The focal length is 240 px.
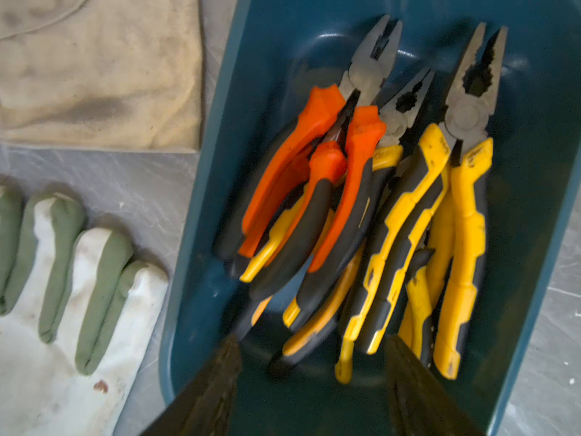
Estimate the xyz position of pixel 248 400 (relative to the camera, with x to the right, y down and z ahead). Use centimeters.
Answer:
(-2.4, 10.1, 14.9)

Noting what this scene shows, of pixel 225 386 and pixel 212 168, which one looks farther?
pixel 212 168

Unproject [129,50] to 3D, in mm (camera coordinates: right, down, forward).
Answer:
(-104, -102, 164)

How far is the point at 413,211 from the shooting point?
134 millimetres

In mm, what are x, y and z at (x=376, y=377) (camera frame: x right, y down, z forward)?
(61, 105, 170)

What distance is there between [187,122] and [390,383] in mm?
173

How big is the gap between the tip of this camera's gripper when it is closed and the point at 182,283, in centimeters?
6.2

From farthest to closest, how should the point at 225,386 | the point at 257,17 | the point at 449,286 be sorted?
the point at 449,286 → the point at 257,17 → the point at 225,386

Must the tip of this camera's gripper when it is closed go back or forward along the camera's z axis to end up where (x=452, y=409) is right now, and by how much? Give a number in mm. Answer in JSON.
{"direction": "back", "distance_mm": 36}

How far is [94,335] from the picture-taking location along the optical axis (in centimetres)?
17.6

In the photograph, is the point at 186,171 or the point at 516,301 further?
the point at 186,171

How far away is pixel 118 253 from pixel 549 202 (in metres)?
0.245

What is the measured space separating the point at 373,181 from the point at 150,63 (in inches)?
6.32

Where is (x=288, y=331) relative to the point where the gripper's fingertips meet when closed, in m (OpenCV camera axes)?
(-0.009, 0.028, 0.081)

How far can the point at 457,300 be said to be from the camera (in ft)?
0.415

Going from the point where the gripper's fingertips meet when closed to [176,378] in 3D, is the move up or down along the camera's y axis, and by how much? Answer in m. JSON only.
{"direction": "down", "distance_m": 0.024}

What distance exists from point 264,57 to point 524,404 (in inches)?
11.54

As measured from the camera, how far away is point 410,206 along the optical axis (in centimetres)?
12.7

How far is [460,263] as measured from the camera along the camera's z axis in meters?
0.126

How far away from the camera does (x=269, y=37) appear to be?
126 mm

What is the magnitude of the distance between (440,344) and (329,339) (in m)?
0.070

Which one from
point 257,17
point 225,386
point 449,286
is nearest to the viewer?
point 225,386

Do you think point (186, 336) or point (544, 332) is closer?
point (186, 336)

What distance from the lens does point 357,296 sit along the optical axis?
13.9 cm

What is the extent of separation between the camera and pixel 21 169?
18.2cm

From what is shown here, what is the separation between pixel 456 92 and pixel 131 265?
8.62 inches

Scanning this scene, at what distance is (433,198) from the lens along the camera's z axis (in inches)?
5.28
